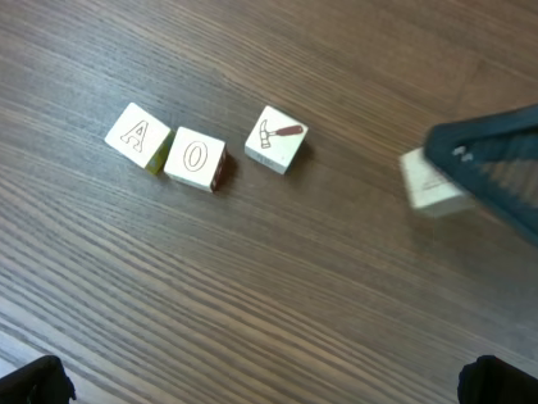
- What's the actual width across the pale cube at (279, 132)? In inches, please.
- 1 inch
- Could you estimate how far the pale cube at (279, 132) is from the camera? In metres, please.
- 0.26 metres
